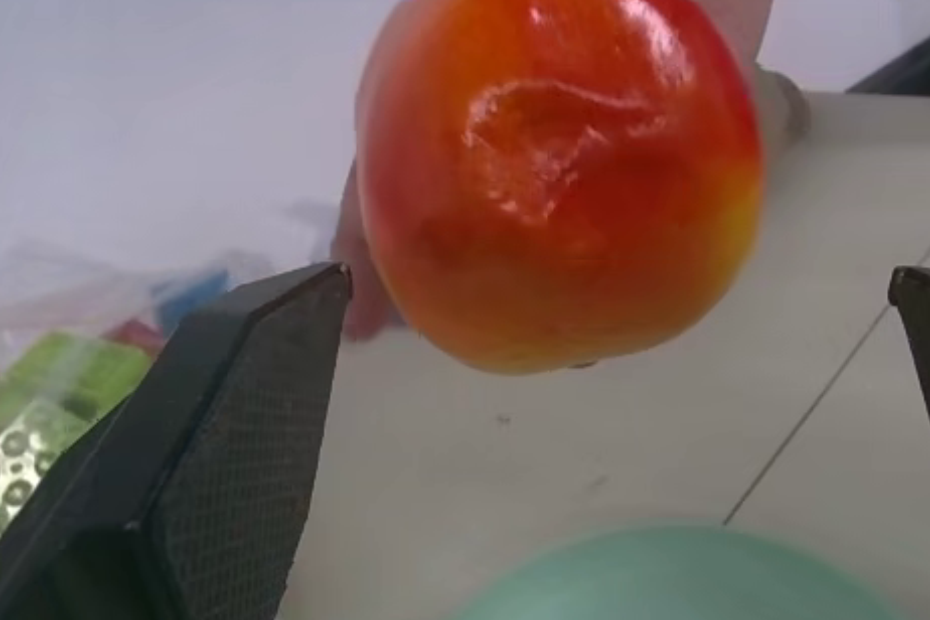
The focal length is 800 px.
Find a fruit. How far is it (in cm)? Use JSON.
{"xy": [560, 156], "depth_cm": 9.6}
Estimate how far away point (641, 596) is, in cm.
29.2
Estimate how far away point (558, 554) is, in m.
0.307
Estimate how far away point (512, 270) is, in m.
0.097
